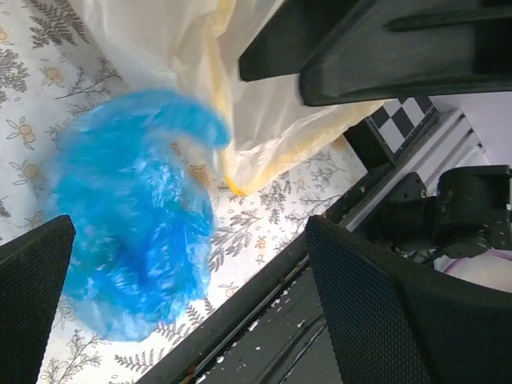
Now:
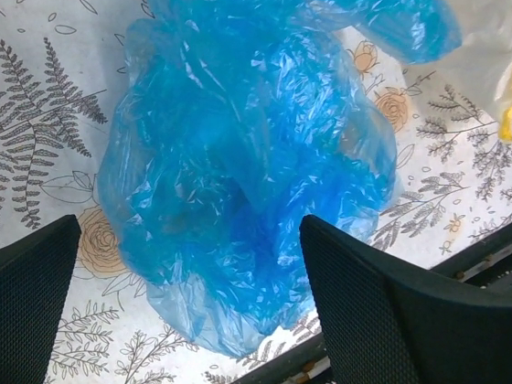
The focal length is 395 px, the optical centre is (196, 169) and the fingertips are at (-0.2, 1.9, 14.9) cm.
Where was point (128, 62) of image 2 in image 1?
[22, 177]
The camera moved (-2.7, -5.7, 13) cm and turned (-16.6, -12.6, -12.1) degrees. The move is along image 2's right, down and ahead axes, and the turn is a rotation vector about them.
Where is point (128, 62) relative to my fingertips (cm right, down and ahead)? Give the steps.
Match in image 1: (22, 177)
Lens distortion: small
With the camera's turn undone = (22, 177) rotated by (16.6, 12.6, 12.1) degrees = (126, 36)
Parallax in y = 36 − 62 = -26 px
Pixels from centre = 36 − 169 = -133 px
Depth = (focal length × move down − pixels from centre × move ahead) ÷ parallax = (395 × (-5.7) − (-133) × 13) ÷ (-26) = (-2251.5 − (-1729)) ÷ (-26) = -522.5 ÷ (-26) = 20.1 cm
Right of the camera = (x − centre x) × depth ÷ focal length = (128 − 196) × 20.1 ÷ 395 = -3.5 cm
Down from the camera = (y − centre y) × depth ÷ focal length = (62 − 169) × 20.1 ÷ 395 = -5.4 cm
From the fingertips = (right, down, depth) − fingertips = (-3.5, -5.4, 20.1) − (-0.2, 1.9, 14.9) = (-3.3, -7.3, 5.2) cm
Between the fingers? no
